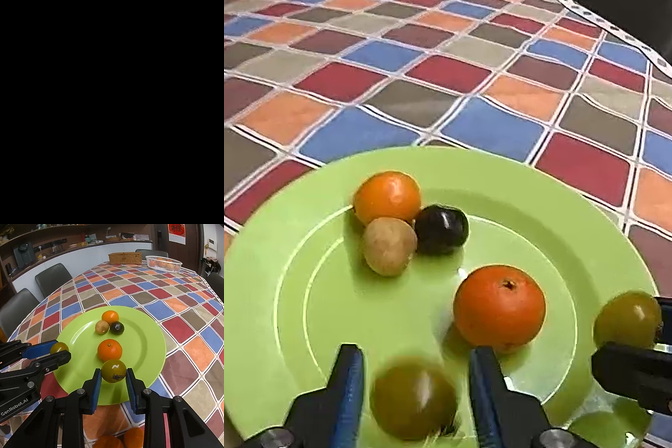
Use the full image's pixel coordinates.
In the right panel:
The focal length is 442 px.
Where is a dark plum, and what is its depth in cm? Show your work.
Location: (441, 228)
Endpoints: (440, 205), (440, 255)
Size in the image = 255 - 205 = 50 px
Actual size ~ 2.6 cm
Depth = focal length * actual size / size in the image = 442 * 2.6 / 50 = 23.0 cm
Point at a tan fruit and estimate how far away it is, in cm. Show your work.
Location: (388, 246)
Endpoints: (389, 217), (389, 277)
Size in the image = 277 - 217 = 60 px
Actual size ~ 2.9 cm
Depth = focal length * actual size / size in the image = 442 * 2.9 / 60 = 21.4 cm
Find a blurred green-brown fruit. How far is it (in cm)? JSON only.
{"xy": [413, 401], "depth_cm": 11.0}
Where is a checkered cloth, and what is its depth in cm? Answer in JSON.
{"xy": [350, 96], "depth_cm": 35.8}
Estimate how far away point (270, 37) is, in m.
0.460
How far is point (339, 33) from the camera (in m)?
0.468
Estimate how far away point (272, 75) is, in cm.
38.6
